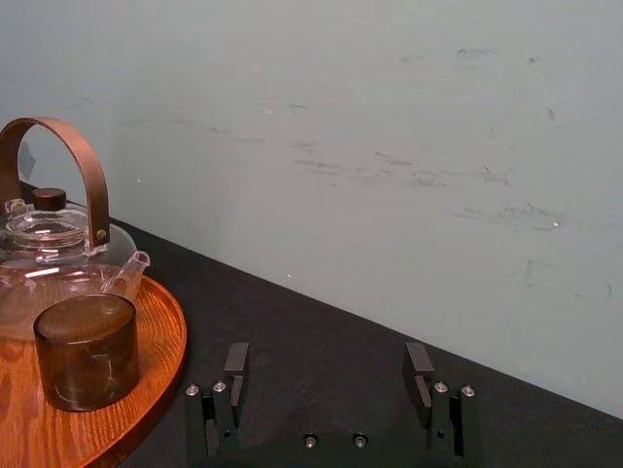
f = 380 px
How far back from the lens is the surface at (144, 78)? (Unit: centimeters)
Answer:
approximately 54.4cm
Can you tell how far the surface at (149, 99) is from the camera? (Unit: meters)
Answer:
approximately 0.549m
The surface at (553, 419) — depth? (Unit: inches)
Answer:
approximately 12.8in
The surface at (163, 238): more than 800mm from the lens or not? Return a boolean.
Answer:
false
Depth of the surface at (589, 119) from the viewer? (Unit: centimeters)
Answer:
approximately 31.0cm
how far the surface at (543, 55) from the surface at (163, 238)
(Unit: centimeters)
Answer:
approximately 53.8cm
